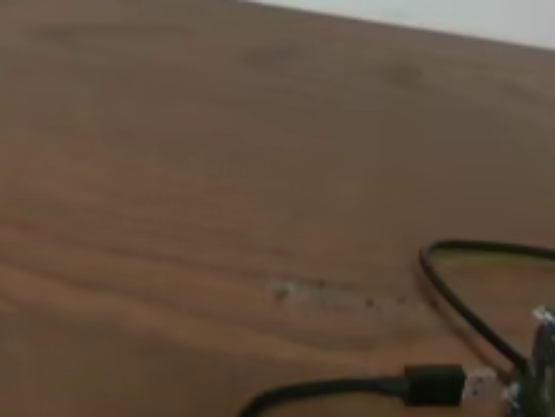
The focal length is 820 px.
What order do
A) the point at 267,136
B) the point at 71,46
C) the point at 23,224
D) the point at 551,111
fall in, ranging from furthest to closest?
1. the point at 551,111
2. the point at 71,46
3. the point at 267,136
4. the point at 23,224

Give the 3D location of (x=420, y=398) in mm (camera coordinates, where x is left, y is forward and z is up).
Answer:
(-50, 330, -69)

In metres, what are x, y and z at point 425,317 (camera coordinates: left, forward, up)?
(-0.059, 0.370, -0.045)

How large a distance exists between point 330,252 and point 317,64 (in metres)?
0.184

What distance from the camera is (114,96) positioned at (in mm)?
455

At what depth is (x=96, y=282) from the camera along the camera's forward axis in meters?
0.338

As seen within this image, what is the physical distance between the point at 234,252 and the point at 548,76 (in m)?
0.309

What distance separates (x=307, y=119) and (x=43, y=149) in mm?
155

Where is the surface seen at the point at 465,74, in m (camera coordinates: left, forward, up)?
(-0.120, 0.566, 0.089)

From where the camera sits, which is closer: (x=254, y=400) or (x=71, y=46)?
(x=254, y=400)

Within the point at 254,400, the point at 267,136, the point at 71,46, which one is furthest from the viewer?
the point at 71,46

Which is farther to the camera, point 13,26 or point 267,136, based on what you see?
point 13,26

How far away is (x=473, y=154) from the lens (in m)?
0.485

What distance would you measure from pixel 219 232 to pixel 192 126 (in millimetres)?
88

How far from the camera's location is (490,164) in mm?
481

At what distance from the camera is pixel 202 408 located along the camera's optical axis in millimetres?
303

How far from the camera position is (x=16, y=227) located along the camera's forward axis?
1.156ft

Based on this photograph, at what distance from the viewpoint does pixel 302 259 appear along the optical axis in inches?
14.99

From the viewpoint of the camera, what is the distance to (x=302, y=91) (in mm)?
504

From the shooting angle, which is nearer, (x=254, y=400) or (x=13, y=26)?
(x=254, y=400)

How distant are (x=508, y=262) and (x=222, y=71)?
19.7cm

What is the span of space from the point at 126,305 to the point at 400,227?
0.147 metres

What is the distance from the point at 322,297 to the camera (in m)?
0.364
